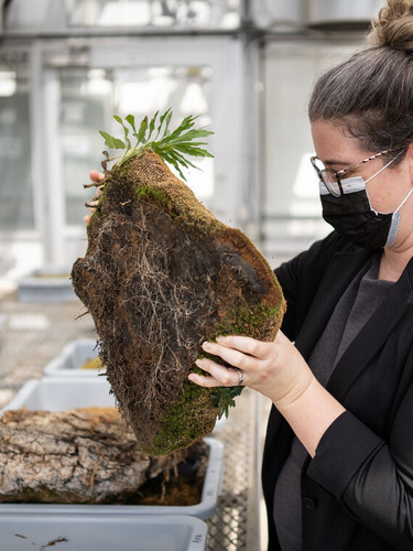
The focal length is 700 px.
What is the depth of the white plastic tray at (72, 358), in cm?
277.3
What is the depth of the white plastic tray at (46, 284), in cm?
473.8
